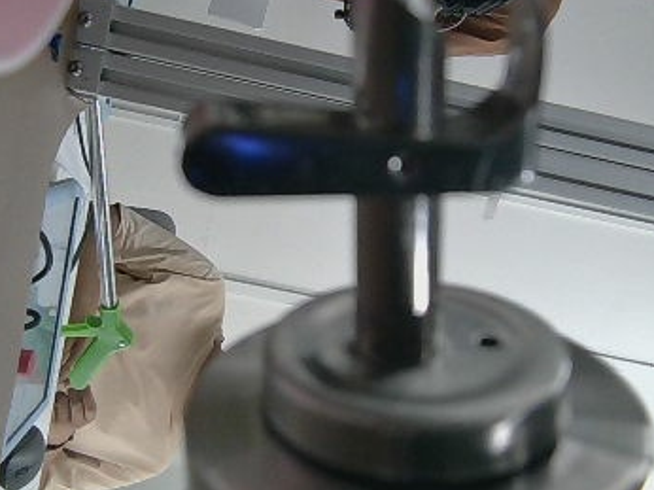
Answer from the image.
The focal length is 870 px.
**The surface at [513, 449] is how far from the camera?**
About 139mm.

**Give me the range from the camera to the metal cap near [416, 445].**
About 135mm.

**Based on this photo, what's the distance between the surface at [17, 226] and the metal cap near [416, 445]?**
About 473mm.

